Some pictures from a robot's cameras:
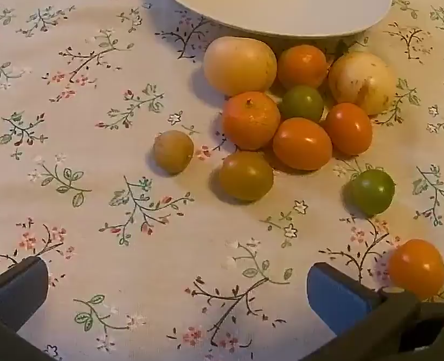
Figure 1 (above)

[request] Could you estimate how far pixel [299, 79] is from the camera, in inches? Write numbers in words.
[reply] Eleven inches
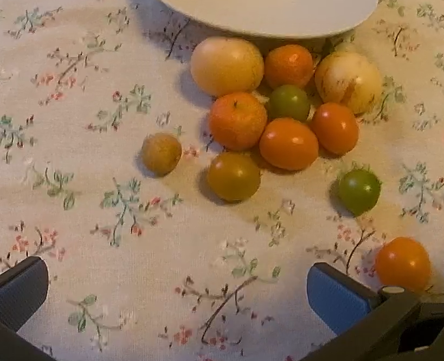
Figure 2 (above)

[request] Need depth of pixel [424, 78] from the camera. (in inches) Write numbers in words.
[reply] Twelve inches
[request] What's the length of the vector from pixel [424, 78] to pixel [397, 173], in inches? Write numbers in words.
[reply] Four inches
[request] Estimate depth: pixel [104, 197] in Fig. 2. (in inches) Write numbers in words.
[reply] Ten inches
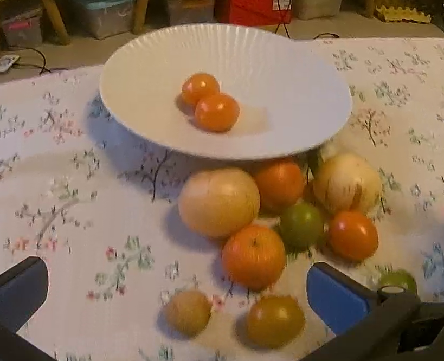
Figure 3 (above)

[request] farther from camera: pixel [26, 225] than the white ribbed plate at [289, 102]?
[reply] No
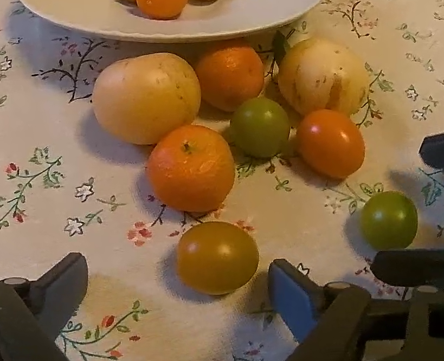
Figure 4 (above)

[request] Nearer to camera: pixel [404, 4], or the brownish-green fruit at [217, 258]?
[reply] The brownish-green fruit at [217, 258]
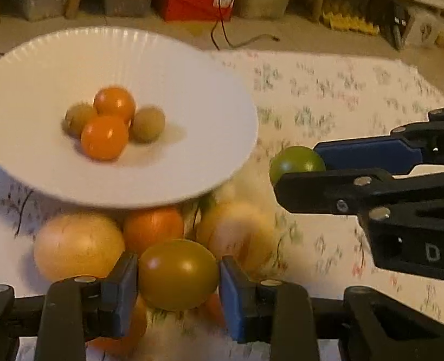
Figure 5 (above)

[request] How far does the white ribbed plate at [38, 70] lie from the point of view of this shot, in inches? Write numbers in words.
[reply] Twelve inches
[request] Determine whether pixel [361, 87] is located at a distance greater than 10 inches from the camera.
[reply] Yes
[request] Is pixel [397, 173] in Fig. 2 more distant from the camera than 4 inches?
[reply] Yes
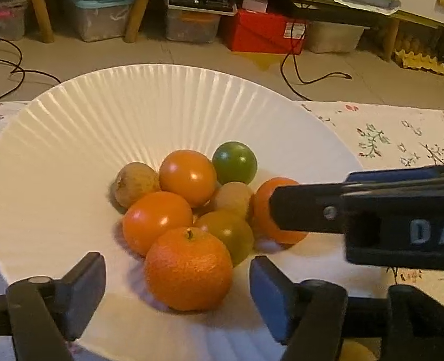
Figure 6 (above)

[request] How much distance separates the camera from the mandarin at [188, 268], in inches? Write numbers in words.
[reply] Six inches
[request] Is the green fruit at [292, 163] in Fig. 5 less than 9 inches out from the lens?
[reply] Yes
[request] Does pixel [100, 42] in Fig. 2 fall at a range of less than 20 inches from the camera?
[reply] Yes
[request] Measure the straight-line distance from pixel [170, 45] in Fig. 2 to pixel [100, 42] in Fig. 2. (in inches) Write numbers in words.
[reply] Two inches
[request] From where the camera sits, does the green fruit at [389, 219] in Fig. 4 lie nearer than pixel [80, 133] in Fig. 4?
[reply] Yes
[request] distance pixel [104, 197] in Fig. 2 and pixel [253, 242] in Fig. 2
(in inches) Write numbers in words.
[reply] Four inches
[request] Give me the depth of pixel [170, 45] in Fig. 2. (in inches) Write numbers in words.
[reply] Twelve inches
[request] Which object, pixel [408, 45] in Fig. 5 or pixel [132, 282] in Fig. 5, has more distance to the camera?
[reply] Pixel [408, 45] in Fig. 5
